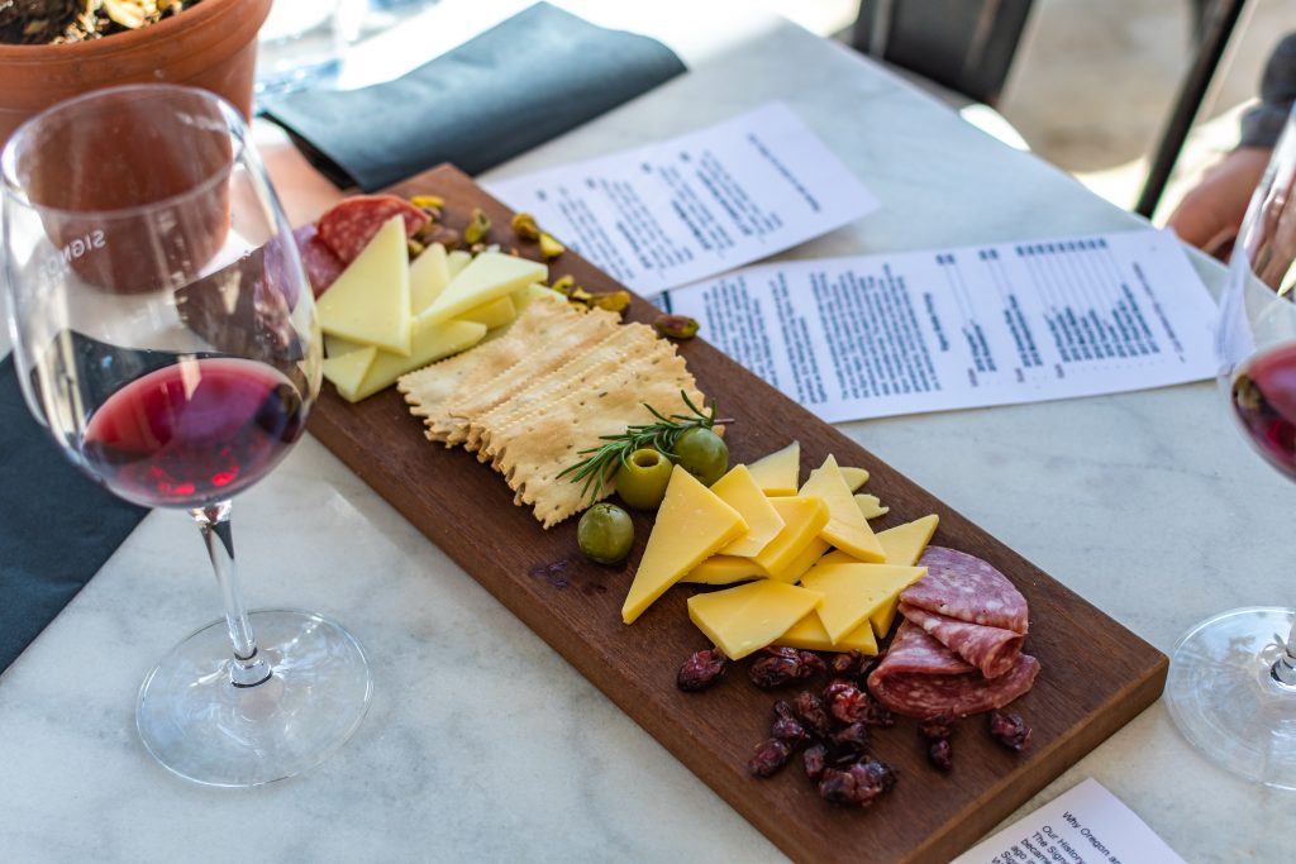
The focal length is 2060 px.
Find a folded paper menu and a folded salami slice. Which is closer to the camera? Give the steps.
Folded paper menu: at (966, 324), depth ≈ 93.4 cm
Folded salami slice: at (938, 683), depth ≈ 73.2 cm
Depths: 73.2 < 93.4
Closer to the camera: folded salami slice
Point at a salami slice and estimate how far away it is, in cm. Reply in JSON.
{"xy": [967, 591], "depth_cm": 75.5}
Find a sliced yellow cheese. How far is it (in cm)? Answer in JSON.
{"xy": [681, 539], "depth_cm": 77.1}
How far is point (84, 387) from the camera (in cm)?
65.6
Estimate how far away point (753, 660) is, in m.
0.74
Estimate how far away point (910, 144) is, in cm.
105.9
